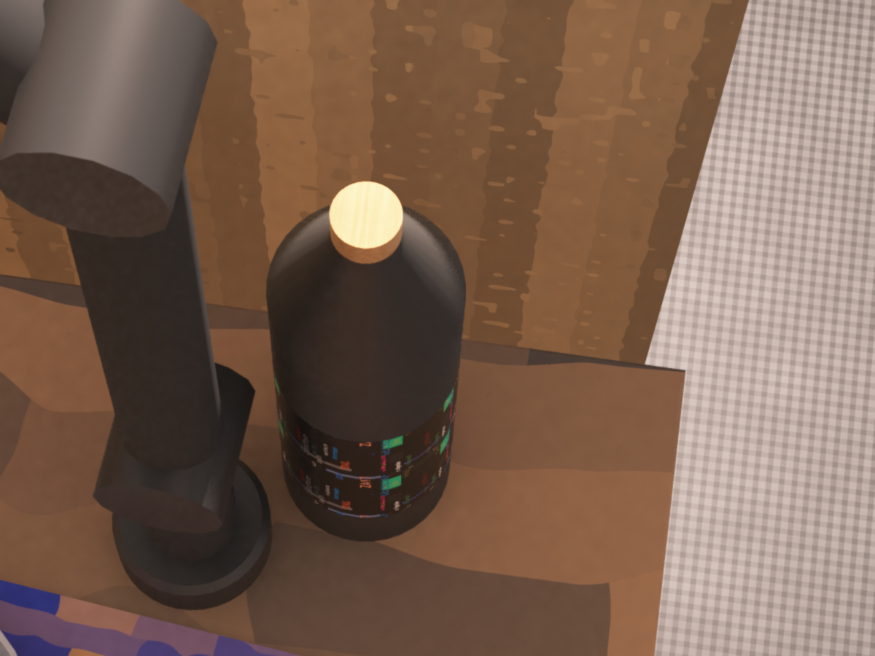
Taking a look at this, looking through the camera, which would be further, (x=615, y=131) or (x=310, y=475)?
(x=615, y=131)

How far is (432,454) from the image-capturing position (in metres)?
1.206

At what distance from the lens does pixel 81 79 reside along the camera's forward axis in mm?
808

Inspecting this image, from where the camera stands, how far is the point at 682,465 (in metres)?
2.300

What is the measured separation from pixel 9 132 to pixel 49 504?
50.7cm

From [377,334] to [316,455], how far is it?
143 millimetres

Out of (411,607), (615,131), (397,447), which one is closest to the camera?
(397,447)

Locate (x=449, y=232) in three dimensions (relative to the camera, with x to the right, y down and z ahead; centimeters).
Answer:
(0.8, -6.6, 172.9)

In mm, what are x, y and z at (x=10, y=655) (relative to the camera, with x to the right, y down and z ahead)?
(-211, 162, 1225)

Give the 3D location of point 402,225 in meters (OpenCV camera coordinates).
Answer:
(-0.015, -0.042, 1.024)

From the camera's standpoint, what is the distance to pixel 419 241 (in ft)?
3.472

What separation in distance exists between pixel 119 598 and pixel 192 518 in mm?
152

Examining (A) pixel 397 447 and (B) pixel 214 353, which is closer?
(A) pixel 397 447

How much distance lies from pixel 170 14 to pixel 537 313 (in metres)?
1.033

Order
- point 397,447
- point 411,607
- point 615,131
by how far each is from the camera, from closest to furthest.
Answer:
point 397,447
point 411,607
point 615,131

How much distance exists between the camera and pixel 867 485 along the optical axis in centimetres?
229.8

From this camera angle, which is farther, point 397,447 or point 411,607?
point 411,607

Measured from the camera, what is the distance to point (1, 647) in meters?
1.229

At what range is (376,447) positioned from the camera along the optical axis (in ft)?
3.784

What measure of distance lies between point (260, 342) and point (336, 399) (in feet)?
0.778

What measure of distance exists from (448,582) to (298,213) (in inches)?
20.03

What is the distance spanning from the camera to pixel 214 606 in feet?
4.167

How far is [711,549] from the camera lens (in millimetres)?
2270
